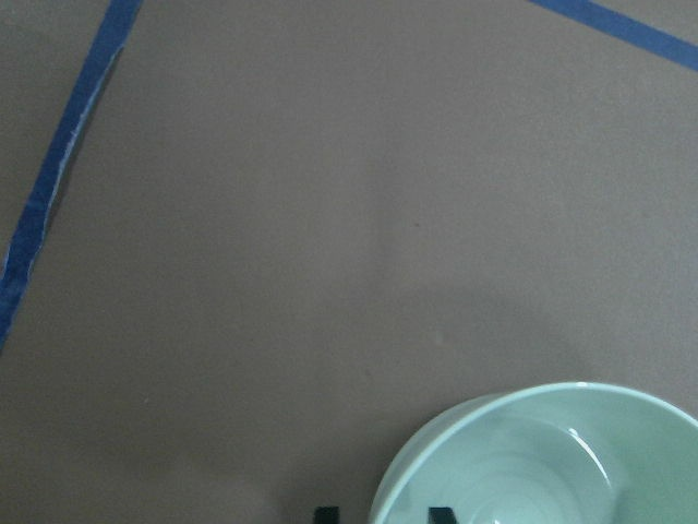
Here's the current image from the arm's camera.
distance from the spot at pixel (x=436, y=322) to the spot at pixel (x=259, y=135) in inches? Tell me briefly.
Answer:
Roughly 3.6 inches in a straight line.
How much distance lies between the spot at pixel (x=671, y=381) and the spot at pixel (x=165, y=152), point to point in inches? Tell me briefly.
Answer:
Just about 8.1 inches.
Distance of the spot at pixel (x=436, y=322) from the lens in inches? Tell me briefly.
Answer:
About 7.3 inches from the camera.
Q: distance between the spot at pixel (x=544, y=192) and the spot at pixel (x=457, y=323) in inches? Tell me briefly.
Answer:
Looks like 2.3 inches.
Tell me the distance from the viewpoint to the spot at pixel (x=165, y=152). [inches] Tell me briefly.
Answer:
Roughly 6.9 inches.
